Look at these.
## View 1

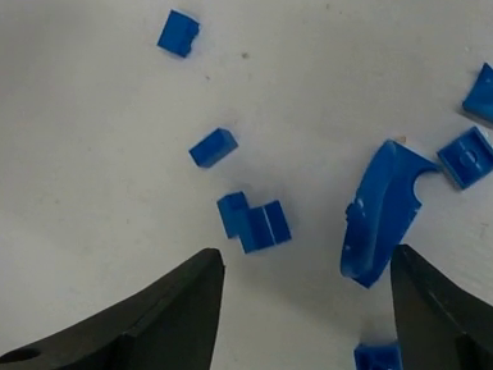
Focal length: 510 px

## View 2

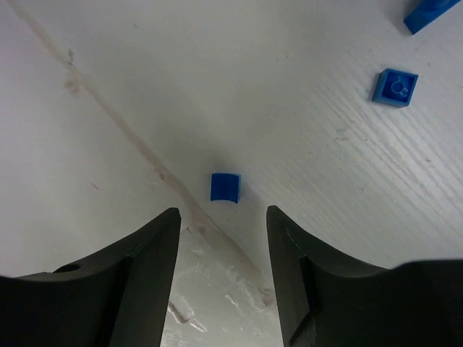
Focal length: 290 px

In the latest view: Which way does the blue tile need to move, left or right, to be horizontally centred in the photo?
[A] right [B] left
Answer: [B]
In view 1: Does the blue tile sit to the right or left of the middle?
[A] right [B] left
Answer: [A]
